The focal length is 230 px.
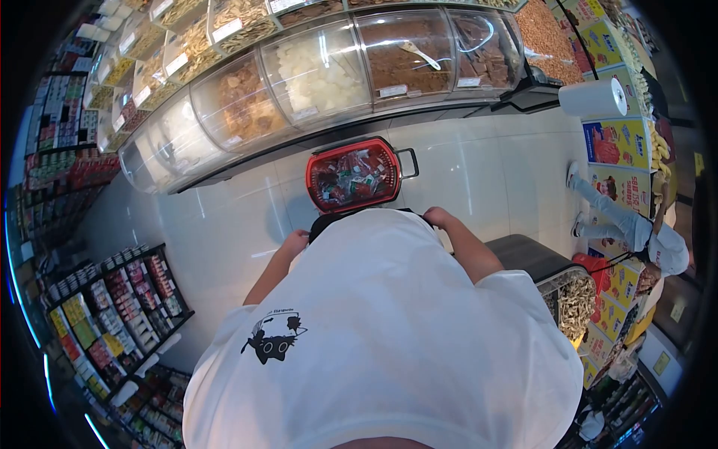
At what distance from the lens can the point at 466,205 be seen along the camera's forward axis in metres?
1.45

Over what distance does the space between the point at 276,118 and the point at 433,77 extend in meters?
0.63

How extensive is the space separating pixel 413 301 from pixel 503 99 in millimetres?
1027

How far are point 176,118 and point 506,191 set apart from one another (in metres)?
2.01

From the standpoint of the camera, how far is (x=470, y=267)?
0.40 metres

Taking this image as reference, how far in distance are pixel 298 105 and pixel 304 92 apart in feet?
0.18

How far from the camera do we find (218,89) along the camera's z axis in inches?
27.83

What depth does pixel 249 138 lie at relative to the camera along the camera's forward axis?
76.6 cm

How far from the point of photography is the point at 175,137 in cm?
72.9

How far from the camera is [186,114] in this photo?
0.68 metres

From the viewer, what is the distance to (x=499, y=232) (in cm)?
149.2

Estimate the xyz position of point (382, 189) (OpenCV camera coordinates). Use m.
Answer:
(0.126, -0.202, 1.168)

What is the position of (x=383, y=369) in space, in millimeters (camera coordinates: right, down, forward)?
(20, 111, 155)

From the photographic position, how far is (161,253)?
1.64 metres

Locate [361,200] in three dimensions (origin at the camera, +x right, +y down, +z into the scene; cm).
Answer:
(1.8, -14.1, 115.4)

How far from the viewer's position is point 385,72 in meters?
0.66

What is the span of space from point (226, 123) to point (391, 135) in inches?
38.56

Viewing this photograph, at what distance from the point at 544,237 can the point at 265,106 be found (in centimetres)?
210.8
